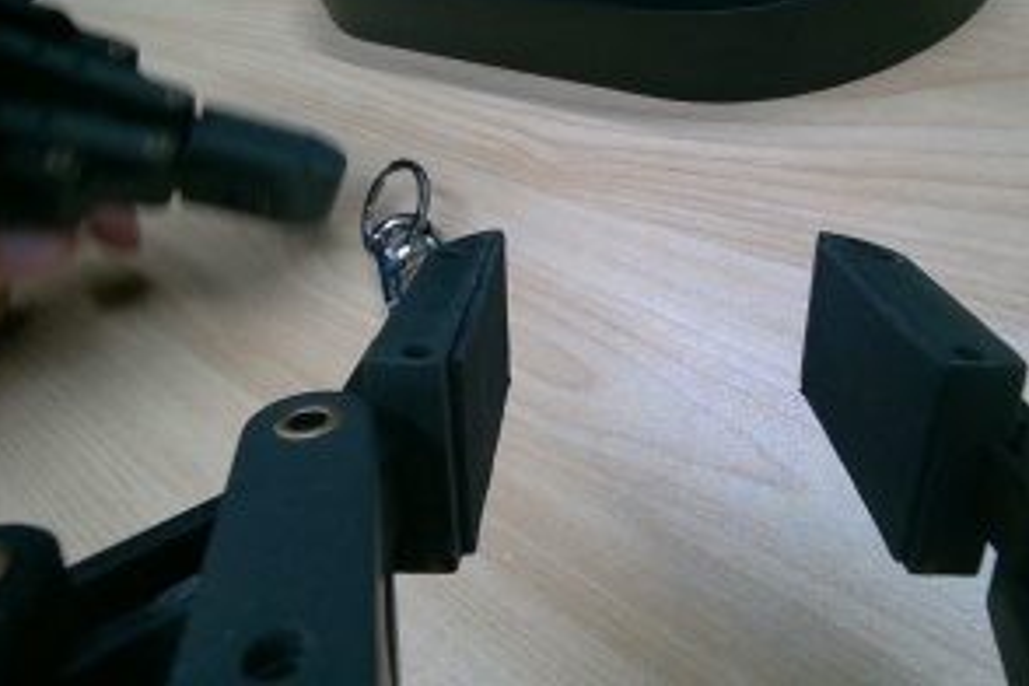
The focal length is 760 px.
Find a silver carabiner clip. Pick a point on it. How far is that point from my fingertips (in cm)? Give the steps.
Where the fingertips would meet: pixel (657, 310), depth ≈ 11.2 cm
Silver carabiner clip: pixel (400, 239), depth ≈ 21.3 cm
Ahead = object depth - fingertip depth = 21.3 - 11.2 = 10.1 cm
Right of the fingertips ≈ -6.4 cm
Down from the fingertips ≈ -1.4 cm
Straight-line distance = √(ahead² + right² + down²) = √(10.1² + (-6.4)² + (-1.4)²) = 12.0 cm
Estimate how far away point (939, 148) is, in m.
0.189
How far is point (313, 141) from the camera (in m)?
0.214
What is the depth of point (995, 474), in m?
0.071
